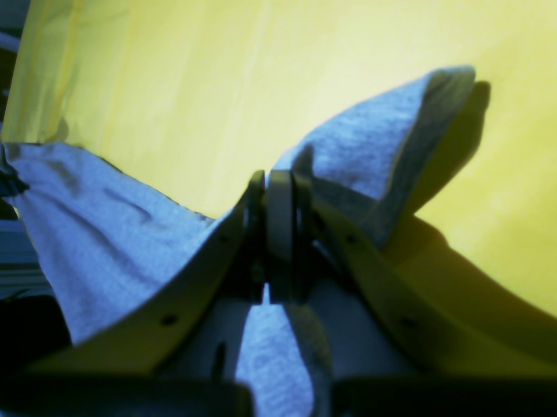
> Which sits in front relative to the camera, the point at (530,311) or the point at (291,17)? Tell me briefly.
Pretty sure it's the point at (530,311).
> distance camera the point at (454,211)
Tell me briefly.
Around 12.7 centimeters.
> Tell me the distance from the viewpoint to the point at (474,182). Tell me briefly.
12.4 centimeters.
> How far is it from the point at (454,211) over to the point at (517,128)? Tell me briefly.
Somewhere around 3.8 centimeters.
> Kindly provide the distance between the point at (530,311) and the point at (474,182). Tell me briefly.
~5.1 centimeters
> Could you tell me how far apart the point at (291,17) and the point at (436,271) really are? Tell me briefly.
I get 17.7 centimeters.
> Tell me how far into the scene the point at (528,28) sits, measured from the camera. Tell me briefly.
Around 12.1 centimeters.
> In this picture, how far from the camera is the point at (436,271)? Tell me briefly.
Around 13.0 centimeters.
